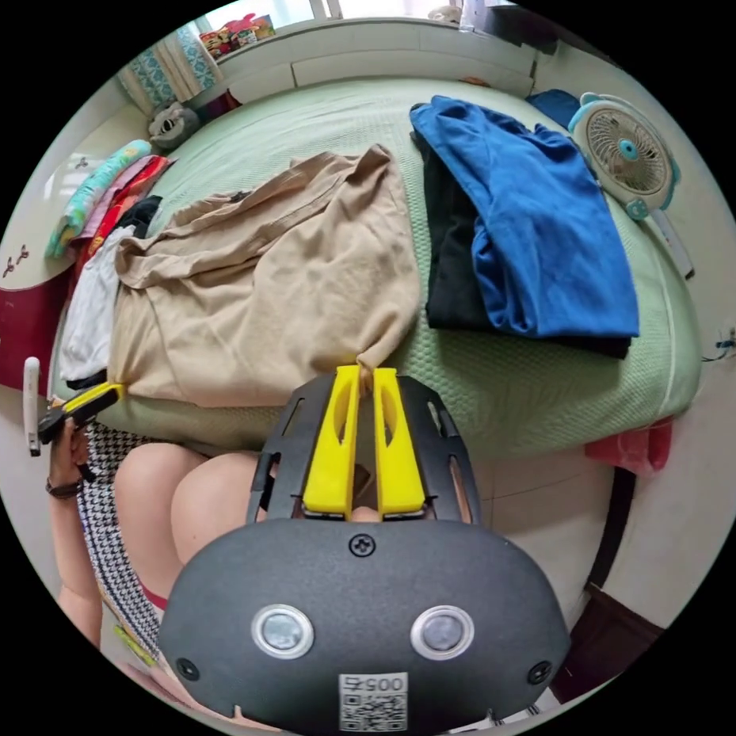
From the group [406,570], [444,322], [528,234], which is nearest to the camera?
[406,570]

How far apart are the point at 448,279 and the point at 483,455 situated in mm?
205

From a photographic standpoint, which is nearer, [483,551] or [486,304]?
[483,551]

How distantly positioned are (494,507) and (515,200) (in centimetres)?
92.2

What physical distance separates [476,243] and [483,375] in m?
0.125

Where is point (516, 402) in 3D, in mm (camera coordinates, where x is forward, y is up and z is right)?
(204, -36, 160)

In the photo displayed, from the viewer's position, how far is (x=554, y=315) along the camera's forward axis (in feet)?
0.455

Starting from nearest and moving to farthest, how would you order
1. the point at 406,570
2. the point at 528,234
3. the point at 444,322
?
the point at 406,570 < the point at 528,234 < the point at 444,322

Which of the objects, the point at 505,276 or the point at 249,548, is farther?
the point at 505,276

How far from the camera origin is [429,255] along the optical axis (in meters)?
0.234

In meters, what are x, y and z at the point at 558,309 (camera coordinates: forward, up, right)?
(0.140, 0.050, 0.156)

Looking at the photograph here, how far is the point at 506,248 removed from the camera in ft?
0.408

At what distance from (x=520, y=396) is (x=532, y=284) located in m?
0.130

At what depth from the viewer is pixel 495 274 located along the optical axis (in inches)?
5.95

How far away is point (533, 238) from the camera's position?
0.125 m

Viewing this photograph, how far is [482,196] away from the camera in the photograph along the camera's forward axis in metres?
0.145

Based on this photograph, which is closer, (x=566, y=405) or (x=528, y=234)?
(x=528, y=234)

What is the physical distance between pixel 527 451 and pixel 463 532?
0.881 ft

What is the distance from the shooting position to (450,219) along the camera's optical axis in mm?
194

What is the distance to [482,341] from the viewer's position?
8.16 inches

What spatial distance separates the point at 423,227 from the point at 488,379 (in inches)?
7.81

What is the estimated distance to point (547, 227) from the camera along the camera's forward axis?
0.129 metres

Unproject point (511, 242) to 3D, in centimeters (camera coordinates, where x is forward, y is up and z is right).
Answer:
(12.3, 9.0, 10.1)
